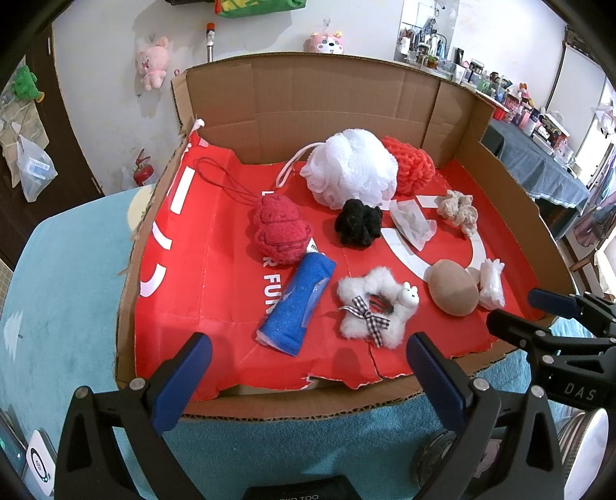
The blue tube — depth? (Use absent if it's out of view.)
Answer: 15.5 centimeters
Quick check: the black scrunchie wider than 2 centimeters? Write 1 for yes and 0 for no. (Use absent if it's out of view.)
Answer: 1
